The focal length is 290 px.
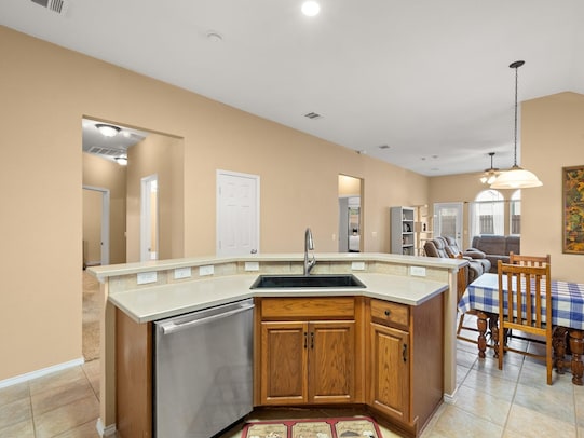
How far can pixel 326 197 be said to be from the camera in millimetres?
5529

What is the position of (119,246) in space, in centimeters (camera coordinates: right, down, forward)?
(-401, 64, 709)

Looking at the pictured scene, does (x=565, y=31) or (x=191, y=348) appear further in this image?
(x=565, y=31)

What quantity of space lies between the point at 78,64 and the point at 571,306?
4.85m

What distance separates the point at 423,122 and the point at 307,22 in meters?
2.89

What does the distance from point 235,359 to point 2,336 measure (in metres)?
2.13

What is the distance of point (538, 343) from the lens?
2.88 meters

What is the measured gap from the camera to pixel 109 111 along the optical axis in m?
3.07

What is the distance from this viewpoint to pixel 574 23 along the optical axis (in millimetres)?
2128

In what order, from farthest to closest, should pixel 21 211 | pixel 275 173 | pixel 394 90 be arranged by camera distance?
pixel 275 173
pixel 394 90
pixel 21 211

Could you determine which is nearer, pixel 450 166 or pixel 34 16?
pixel 34 16

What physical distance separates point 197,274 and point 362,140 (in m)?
4.31

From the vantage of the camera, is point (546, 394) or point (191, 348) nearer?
point (191, 348)

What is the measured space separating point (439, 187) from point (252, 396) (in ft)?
30.1

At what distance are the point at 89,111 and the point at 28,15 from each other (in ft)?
2.53

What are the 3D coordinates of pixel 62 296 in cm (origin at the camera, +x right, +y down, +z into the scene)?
(-209, 70, 280)

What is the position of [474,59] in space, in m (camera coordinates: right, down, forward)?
(1.75, -1.53, 2.70)

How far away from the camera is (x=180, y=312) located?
1598 mm

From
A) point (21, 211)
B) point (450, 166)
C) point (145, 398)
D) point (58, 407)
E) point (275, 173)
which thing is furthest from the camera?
point (450, 166)

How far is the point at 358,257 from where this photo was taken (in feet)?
8.19

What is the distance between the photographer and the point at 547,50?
250 centimetres

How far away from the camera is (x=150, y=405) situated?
153 cm

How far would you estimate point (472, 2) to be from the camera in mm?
1987
